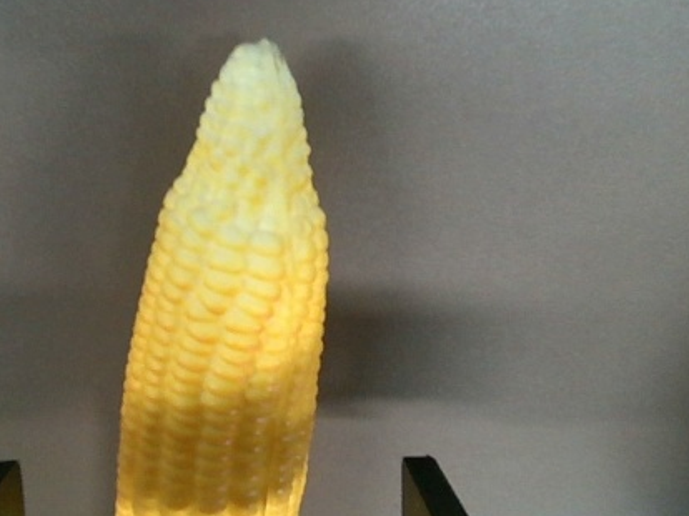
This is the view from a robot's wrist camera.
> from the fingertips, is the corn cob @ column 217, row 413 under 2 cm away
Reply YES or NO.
NO.
